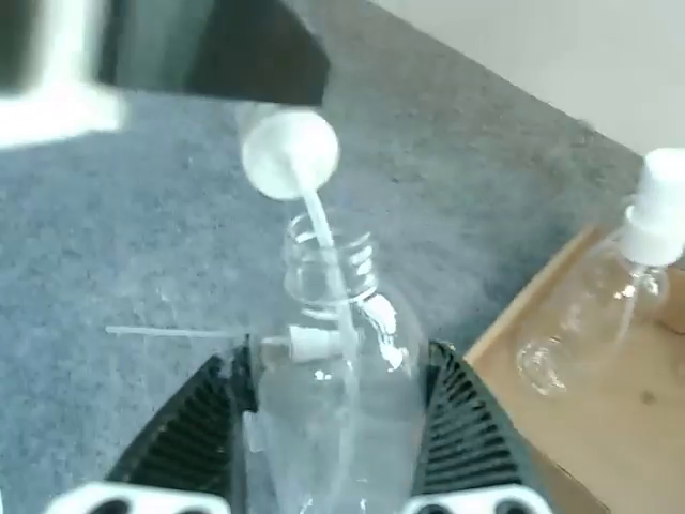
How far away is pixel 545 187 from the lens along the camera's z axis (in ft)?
1.259

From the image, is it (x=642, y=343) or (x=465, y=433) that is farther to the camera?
(x=642, y=343)

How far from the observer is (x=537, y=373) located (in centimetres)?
27.4

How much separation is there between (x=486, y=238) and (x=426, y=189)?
0.062 m

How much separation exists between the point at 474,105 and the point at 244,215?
0.821 ft

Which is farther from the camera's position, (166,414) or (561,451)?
(561,451)

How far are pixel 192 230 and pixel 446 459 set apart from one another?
276 millimetres

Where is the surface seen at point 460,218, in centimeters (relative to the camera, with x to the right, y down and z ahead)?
(7.8, -2.8, 35.3)

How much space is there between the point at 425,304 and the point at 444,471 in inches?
8.60

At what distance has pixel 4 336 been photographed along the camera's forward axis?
0.265m

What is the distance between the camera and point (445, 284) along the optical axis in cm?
31.2

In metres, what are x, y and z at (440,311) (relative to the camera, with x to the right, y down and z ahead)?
(0.053, 0.033, 0.298)

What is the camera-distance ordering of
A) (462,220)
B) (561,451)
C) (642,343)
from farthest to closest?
(462,220), (642,343), (561,451)

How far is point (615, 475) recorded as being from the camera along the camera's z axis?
23.9 centimetres

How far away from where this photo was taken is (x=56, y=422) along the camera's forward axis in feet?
0.778

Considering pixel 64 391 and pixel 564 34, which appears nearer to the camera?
pixel 64 391

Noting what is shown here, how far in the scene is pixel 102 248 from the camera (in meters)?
0.310

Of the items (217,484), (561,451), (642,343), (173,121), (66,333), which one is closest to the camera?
(217,484)

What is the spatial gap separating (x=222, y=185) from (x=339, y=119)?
0.420 feet

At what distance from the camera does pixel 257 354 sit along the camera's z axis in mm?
108

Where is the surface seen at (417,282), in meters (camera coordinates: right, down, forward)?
(0.041, 0.016, 0.312)

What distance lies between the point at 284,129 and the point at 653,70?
400mm

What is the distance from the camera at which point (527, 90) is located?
482 mm
